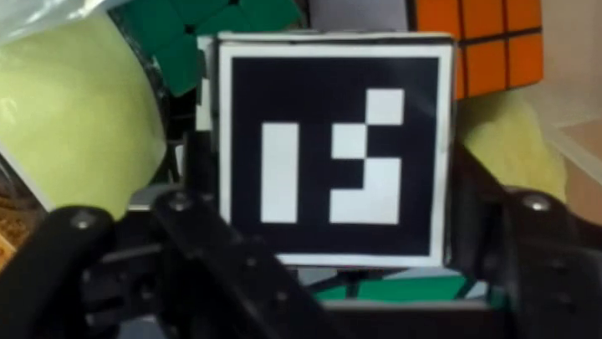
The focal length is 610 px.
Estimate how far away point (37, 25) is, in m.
0.166
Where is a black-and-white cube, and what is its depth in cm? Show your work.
Pixel: (330, 100)
Opposite edges: (331, 33), (331, 265)
Apparent size = 265 - 33 = 232 px
True size: about 5.5 cm
Depth = focal length * true size / apparent size = 610 * 5.5 / 232 = 14.5 cm
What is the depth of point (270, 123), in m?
0.143
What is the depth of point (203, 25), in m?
0.217
